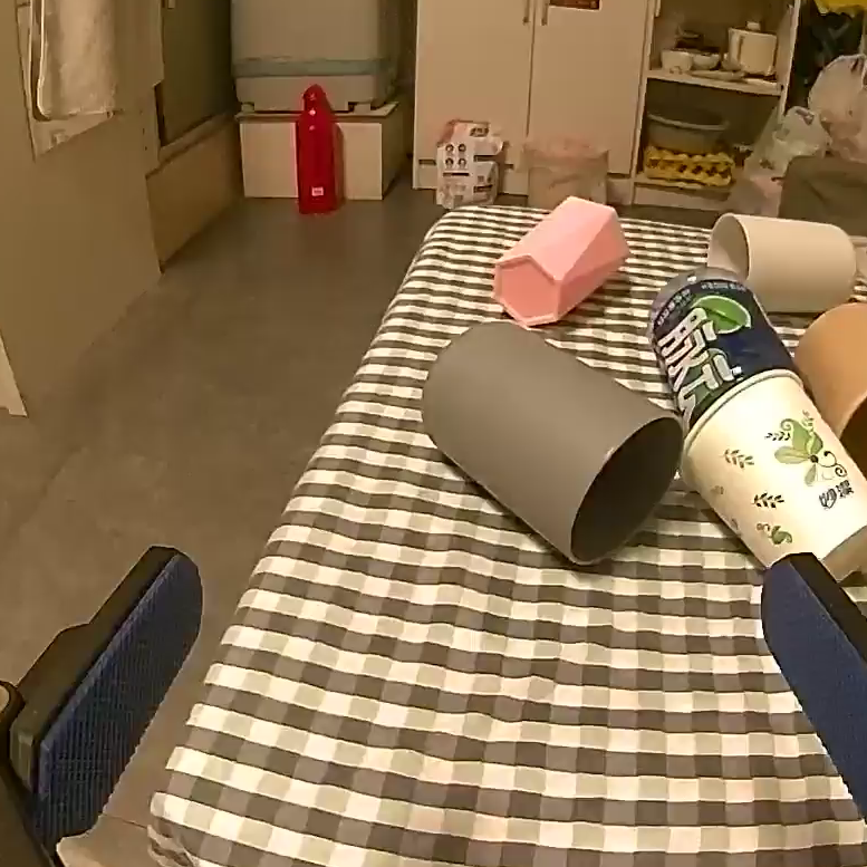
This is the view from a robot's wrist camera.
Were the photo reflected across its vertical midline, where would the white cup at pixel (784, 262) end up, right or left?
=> left
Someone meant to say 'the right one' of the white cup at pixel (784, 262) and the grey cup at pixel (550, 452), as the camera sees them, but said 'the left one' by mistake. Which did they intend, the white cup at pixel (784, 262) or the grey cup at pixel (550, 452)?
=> the white cup
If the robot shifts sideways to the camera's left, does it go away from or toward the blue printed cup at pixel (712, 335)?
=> away from
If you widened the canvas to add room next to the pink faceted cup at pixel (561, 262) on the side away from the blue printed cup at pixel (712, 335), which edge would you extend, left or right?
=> left
